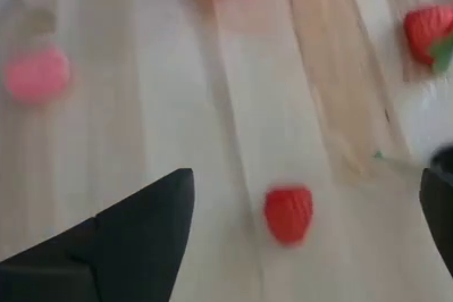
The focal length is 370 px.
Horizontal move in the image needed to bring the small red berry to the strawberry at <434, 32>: right.
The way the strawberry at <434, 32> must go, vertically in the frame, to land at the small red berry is down.
